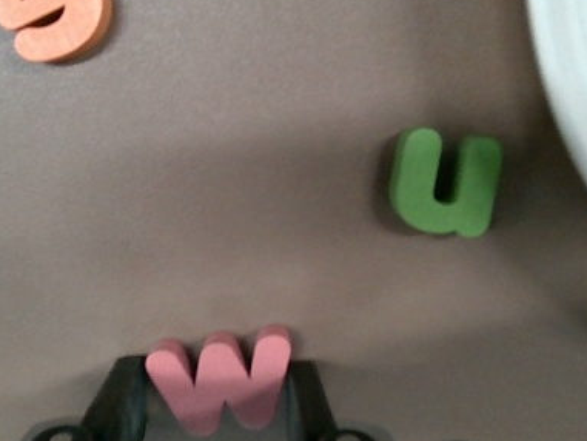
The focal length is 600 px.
Is point (410, 278) more distant from the camera than 30 cm?
No.
Range to point (10, 114) (centimeters)? Use a full sentence.
Point (10, 114) is at a depth of 14.1 cm.
Where along the depth axis is point (239, 16), counting from the camera (centimeters)? Use a full sentence.
Point (239, 16) lies at roughly 13.7 cm from the camera.
Where along the depth axis is point (165, 287), counting from the camera (centimeters)? Use a full sentence.
The camera depth at point (165, 287) is 15.1 cm.
I want to know how far point (581, 398) is from point (239, 16). I need it in centimeters. Use a full sentence.
The straight-line distance between point (581, 398) and point (239, 16) is 13.0 cm.
Find out if point (581, 398) is farther than 30 cm from the camera
No.
